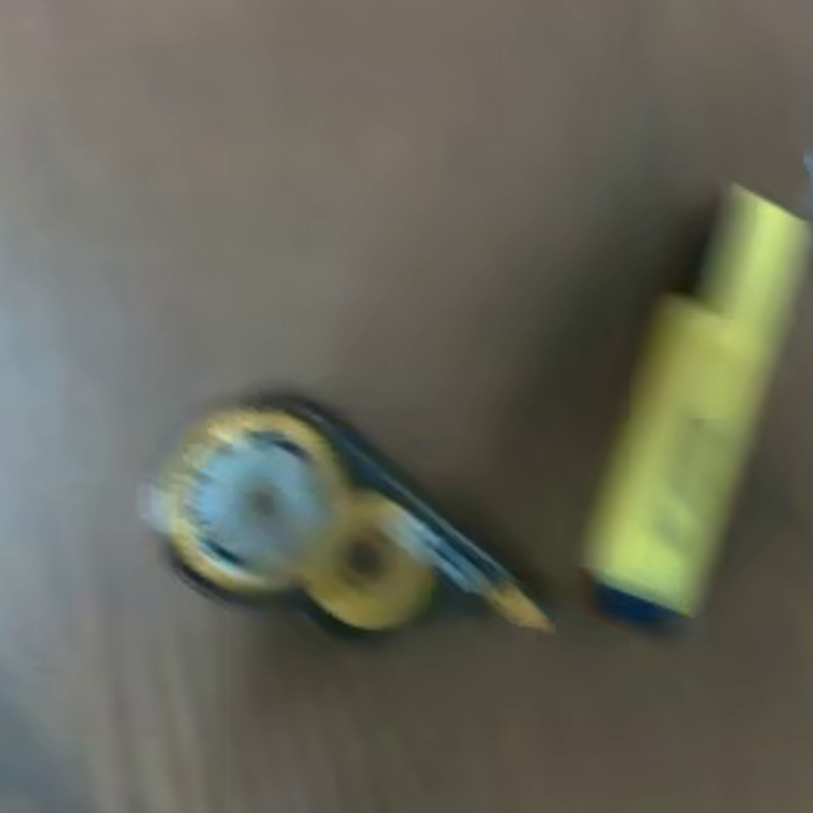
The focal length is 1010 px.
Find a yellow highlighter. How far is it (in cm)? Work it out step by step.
Pixel: (718, 330)
Opposite edges: (628, 620), (759, 195)
Size in pixels = sqrt((759 - 628)^2 + (620 - 195)^2) = 445 px
Real size ≈ 11.6 cm
Depth = focal length * real size / size in pixels = 1010 * 11.6 / 445 = 26.3 cm
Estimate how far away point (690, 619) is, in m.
0.271
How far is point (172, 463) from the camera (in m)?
0.229
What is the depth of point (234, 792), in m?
0.232
